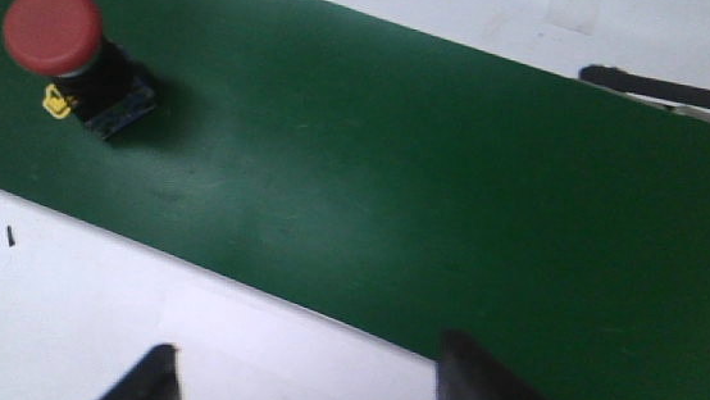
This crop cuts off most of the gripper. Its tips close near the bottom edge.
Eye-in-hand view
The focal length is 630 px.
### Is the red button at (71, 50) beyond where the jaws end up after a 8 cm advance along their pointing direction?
yes

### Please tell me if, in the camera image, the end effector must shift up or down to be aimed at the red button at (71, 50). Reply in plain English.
Needs to go up.

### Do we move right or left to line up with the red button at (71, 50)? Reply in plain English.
Hmm, left.

